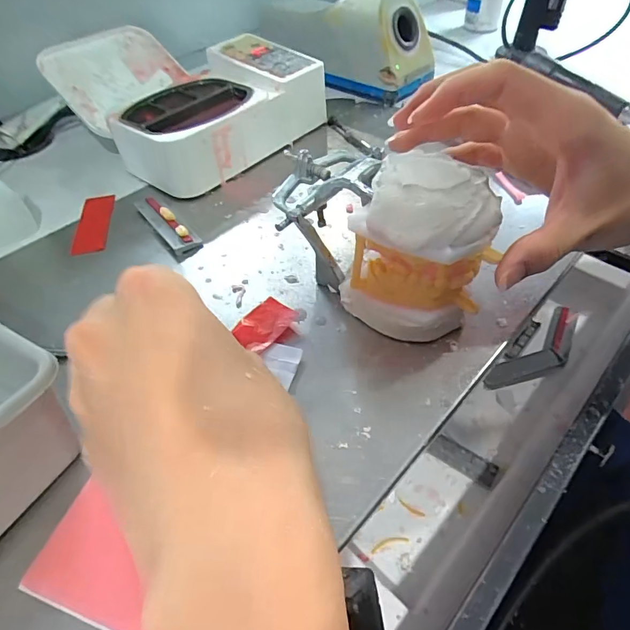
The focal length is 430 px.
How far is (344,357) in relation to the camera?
24.7cm

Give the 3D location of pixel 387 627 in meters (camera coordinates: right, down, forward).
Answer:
(0.047, 0.202, 0.279)

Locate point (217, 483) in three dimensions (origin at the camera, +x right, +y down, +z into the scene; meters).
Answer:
(-0.024, 0.042, 0.107)

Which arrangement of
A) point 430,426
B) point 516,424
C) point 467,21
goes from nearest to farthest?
point 430,426 → point 516,424 → point 467,21

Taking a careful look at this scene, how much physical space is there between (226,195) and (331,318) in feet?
0.574

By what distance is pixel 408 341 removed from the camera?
25.3 centimetres

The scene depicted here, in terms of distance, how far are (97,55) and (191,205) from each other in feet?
0.733

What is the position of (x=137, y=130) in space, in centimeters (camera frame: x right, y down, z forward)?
(-14.5, -15.1, 34.6)

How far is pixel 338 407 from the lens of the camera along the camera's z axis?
22.7cm

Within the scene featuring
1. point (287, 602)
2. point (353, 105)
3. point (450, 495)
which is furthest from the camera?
point (353, 105)

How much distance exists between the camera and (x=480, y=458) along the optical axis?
378mm

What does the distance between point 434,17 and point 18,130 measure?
2.148 ft

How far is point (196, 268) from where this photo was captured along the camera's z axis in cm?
30.2

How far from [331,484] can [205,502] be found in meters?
0.110

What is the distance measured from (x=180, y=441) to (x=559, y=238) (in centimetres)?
19.3

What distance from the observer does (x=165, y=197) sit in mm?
372

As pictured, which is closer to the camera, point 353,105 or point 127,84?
point 127,84

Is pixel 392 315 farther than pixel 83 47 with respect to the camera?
No

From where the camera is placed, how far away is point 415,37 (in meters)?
0.462

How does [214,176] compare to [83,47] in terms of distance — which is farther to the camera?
[83,47]

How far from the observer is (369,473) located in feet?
0.679

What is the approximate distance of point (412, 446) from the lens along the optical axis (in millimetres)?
215

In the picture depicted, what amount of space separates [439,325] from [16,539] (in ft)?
0.763
